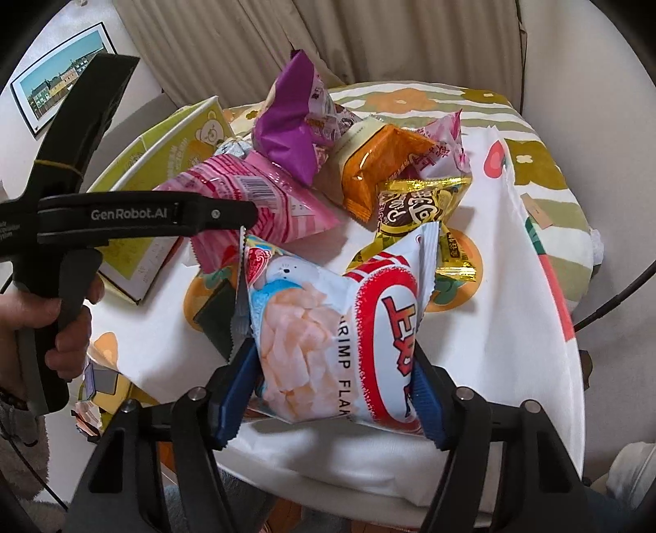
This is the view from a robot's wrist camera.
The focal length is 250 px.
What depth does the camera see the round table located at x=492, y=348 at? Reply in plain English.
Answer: I'd say 14 cm.
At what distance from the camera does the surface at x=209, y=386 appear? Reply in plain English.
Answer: I'd say 8 cm.
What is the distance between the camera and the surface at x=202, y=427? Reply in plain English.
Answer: Its depth is about 6 cm.
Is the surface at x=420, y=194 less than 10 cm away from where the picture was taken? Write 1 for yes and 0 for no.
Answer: 0
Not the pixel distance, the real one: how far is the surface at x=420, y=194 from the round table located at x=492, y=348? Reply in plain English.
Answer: Roughly 11 cm.
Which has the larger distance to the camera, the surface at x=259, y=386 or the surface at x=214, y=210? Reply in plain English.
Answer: The surface at x=214, y=210, by depth.
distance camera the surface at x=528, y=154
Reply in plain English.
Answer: 45 cm or so.
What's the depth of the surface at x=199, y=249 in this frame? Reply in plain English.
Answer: Maybe 14 cm.
